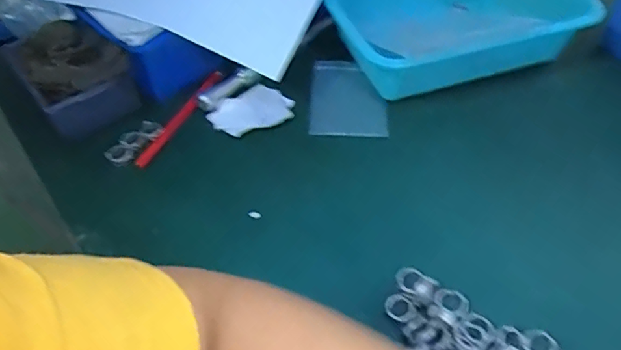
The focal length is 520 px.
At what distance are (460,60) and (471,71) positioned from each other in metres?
0.033

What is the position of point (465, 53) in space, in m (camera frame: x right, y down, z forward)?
(0.151, -0.119, 0.511)

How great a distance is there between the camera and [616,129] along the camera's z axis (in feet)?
1.743

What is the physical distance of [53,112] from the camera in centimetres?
53.5

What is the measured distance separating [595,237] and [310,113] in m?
0.306

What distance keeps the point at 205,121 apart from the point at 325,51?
0.181 metres

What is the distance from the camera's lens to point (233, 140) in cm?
54.5

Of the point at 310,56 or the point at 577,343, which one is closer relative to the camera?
the point at 577,343

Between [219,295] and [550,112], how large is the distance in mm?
431

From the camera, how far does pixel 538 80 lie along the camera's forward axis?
569 mm

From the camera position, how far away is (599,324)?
51.6cm

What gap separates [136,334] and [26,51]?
0.557 metres

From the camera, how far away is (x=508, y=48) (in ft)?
1.706

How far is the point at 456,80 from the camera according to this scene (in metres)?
0.551

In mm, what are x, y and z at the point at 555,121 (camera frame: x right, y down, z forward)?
(249, -54, 538)

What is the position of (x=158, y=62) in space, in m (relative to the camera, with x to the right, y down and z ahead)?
(-0.166, -0.123, 0.557)

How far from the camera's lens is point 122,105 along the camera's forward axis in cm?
56.3

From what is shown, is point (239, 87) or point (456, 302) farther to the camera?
point (239, 87)

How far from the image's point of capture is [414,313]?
398 mm

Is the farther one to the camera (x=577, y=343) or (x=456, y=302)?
(x=577, y=343)

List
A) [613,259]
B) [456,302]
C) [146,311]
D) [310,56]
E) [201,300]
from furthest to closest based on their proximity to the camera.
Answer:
[310,56] → [613,259] → [456,302] → [201,300] → [146,311]

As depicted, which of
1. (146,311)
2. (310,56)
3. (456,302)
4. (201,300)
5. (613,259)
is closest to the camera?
(146,311)
